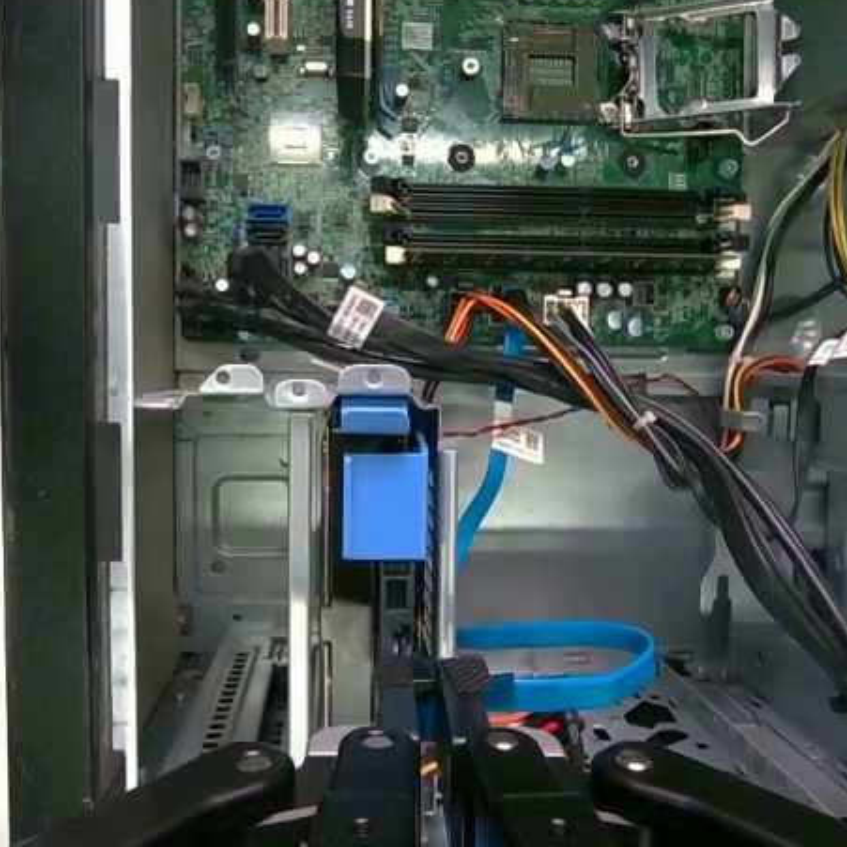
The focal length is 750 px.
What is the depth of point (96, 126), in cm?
16.5
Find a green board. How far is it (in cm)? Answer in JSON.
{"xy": [267, 138], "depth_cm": 31.6}
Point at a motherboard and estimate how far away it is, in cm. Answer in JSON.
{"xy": [397, 109], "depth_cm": 31.8}
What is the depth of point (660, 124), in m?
0.323
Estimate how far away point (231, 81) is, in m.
0.311
